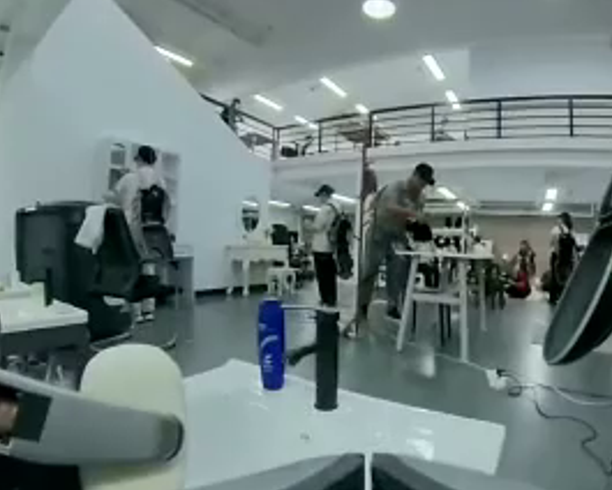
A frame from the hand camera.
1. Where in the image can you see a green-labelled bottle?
Can't see any green-labelled bottle
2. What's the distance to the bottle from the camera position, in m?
0.66
